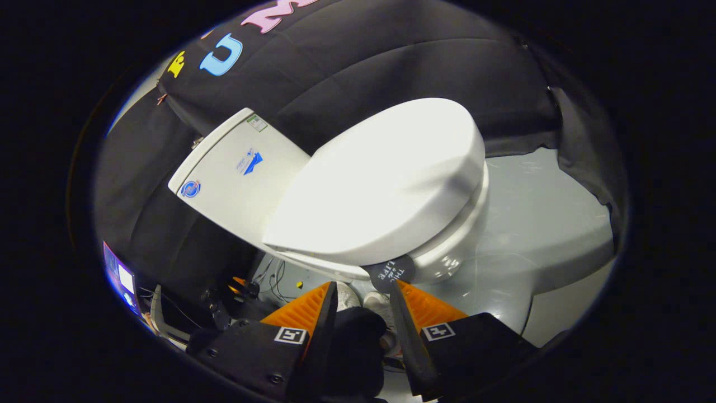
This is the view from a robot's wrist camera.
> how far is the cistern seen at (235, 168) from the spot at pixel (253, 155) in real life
Around 6.5 cm.
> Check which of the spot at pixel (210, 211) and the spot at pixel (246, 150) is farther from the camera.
I think the spot at pixel (246, 150).
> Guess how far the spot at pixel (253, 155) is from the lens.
Depth: 40.2 cm.
